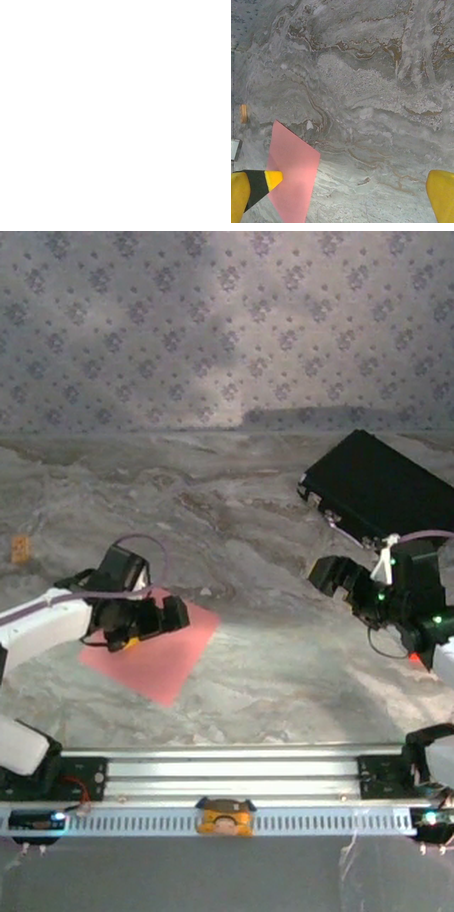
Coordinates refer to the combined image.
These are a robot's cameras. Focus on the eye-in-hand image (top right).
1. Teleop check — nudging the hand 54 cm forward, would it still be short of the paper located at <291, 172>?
no
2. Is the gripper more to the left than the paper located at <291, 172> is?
no
